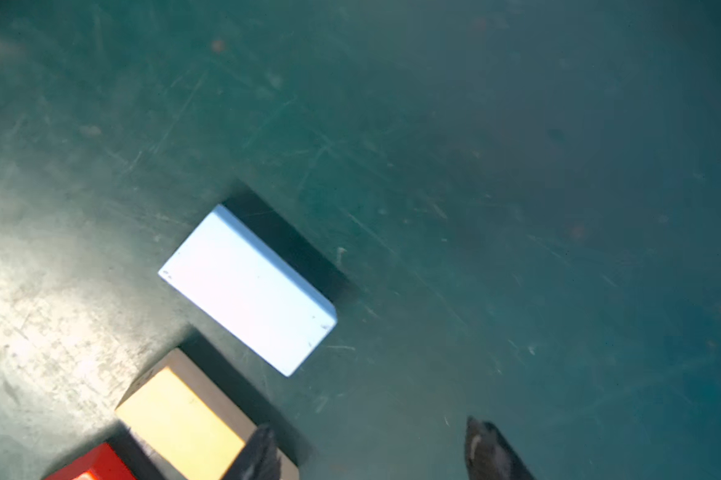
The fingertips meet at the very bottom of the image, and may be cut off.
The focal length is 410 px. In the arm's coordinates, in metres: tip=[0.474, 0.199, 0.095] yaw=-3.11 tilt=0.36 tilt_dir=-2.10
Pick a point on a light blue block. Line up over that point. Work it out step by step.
Light blue block: pixel (221, 269)
Spot straight below the gripper: (337, 329)
Error right in the image ≈ -0.043 m
Error up in the image ≈ 0.030 m
Image right, in the arm's axes = (cos(yaw), sin(yaw)) = (cos(-3.11), sin(-3.11)) = (-1.000, -0.032)
Image up, in the arm's axes = (-sin(yaw), cos(yaw)) = (0.032, -1.000)
Move = error right × image right + error up × image up = -0.043 × (-1.000, -0.032) + 0.030 × (0.032, -1.000) = (0.044, -0.029) m
Goal = tip + move = (0.474, 0.199) + (0.044, -0.029) = (0.518, 0.170) m
Distance to move = √(0.044² + (-0.029)²) = 0.053 m
Already lined up (within 0.02 m)? 0.053 ≥ 0.02, so no
